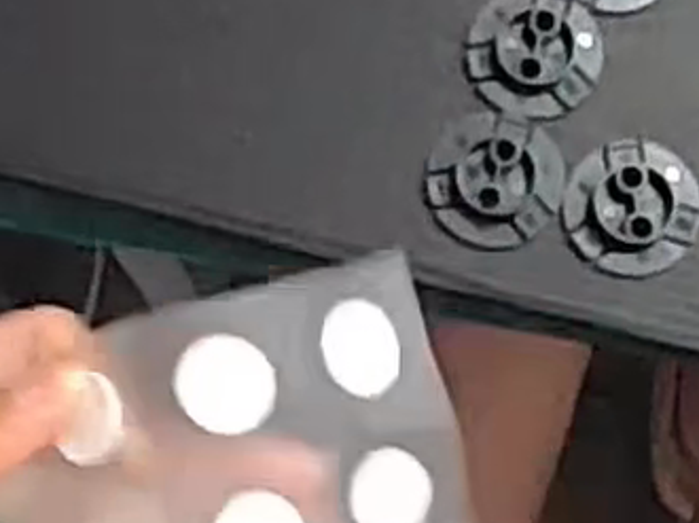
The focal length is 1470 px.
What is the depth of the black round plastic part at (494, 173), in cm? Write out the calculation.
Opposite edges: (421, 182), (565, 181)
Physical span ~ 3.0 cm
Apparent span = sqrt((565 - 421)**2 + (182 - 181)**2) = 144 px
Distance from the camera = focal length * physical span / apparent span = 1470 * 3.0 / 144 = 30.6 cm
